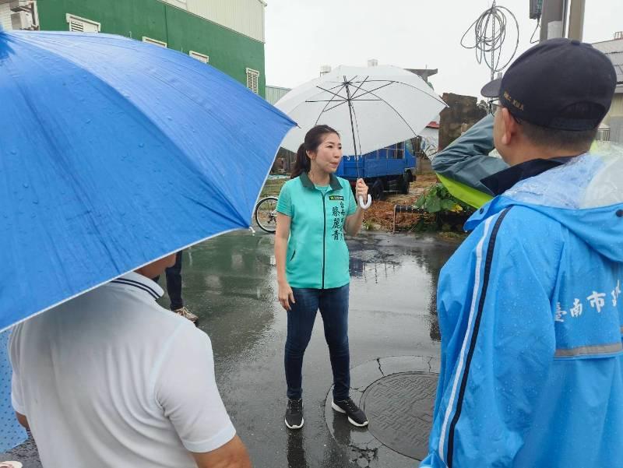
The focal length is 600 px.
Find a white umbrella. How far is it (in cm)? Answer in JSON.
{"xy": [362, 107], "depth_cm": 320.1}
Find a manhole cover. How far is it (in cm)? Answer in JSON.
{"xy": [402, 411], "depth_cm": 287.3}
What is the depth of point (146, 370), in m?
1.441
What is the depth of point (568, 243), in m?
1.456
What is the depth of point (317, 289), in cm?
265.4
